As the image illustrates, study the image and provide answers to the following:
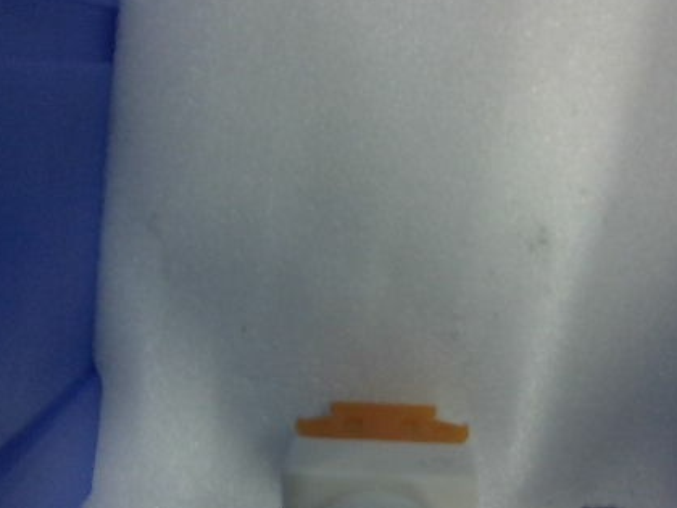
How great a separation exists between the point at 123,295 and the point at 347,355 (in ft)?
0.213

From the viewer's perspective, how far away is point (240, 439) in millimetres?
216

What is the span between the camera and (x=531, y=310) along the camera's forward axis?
200mm

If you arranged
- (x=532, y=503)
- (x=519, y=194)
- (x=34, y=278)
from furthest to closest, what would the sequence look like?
1. (x=532, y=503)
2. (x=519, y=194)
3. (x=34, y=278)

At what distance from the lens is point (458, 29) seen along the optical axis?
0.184 m

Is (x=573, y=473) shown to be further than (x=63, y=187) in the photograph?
Yes

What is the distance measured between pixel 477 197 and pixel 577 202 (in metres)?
0.026

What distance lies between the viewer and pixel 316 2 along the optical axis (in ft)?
0.607

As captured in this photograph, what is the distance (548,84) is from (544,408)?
0.088m

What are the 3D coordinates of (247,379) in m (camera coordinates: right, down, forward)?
(-0.026, 0.036, 0.211)

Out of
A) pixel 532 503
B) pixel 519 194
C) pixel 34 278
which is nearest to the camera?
pixel 34 278

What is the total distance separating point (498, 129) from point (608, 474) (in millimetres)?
102

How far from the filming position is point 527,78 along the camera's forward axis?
18.6cm

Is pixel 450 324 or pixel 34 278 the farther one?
pixel 450 324

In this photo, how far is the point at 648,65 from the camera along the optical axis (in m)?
0.183

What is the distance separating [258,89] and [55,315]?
76 mm

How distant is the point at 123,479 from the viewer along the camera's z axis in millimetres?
221

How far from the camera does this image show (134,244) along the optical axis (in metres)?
0.204

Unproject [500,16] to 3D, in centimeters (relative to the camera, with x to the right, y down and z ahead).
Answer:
(4.0, -5.8, 18.3)

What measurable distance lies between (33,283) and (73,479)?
0.069 metres

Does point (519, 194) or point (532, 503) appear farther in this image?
point (532, 503)

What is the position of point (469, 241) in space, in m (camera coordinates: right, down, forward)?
(0.035, -0.003, 0.197)

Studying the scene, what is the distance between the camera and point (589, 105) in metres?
0.187
